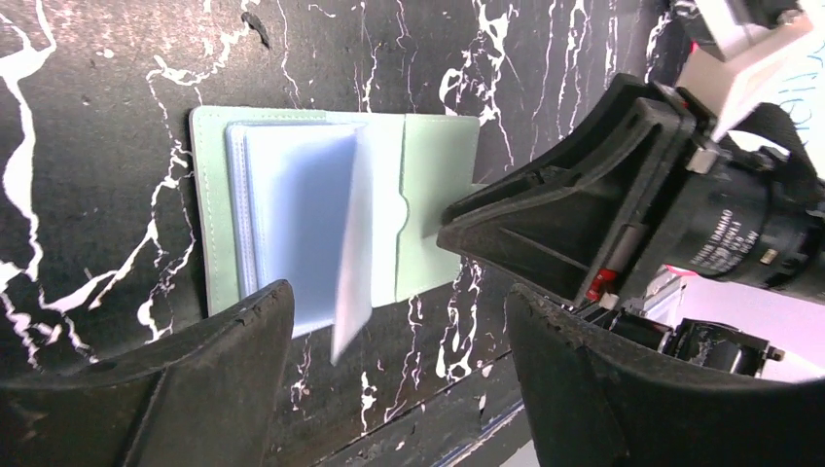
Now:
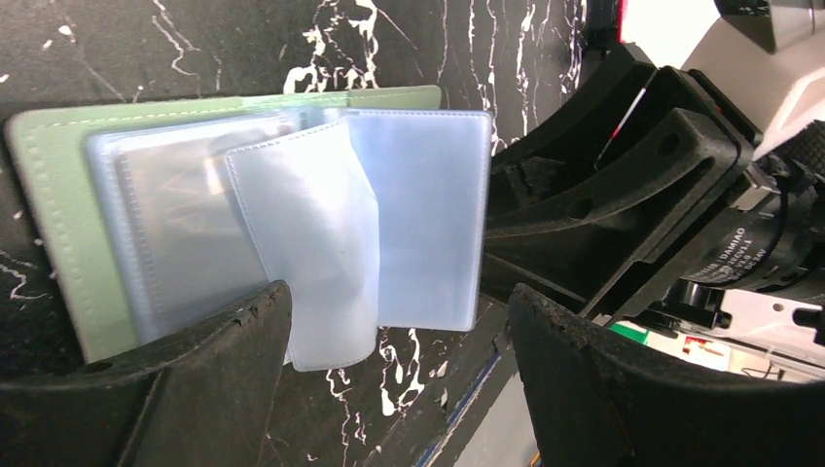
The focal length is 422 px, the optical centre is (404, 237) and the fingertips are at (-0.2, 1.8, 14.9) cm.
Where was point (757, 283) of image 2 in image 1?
[759, 271]
